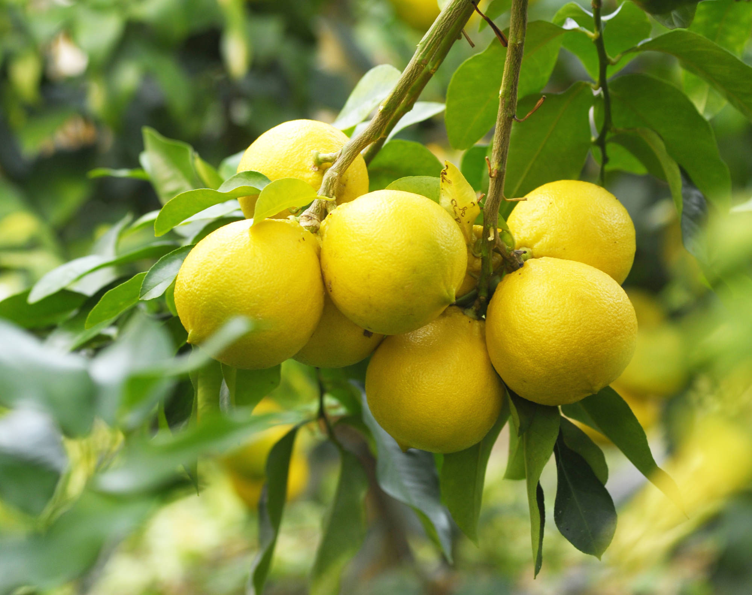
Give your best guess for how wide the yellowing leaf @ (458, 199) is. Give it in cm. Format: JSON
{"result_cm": 1.7}
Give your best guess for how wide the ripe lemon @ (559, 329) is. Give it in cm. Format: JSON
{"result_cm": 6.8}
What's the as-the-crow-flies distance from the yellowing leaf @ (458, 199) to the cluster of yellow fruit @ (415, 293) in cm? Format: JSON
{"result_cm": 6.1}
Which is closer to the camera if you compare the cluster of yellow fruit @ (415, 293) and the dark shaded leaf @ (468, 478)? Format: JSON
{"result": "cluster of yellow fruit"}
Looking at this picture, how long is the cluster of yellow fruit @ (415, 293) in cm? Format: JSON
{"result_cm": 20.5}
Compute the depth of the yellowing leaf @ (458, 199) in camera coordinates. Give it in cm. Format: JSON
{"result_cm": 42.7}
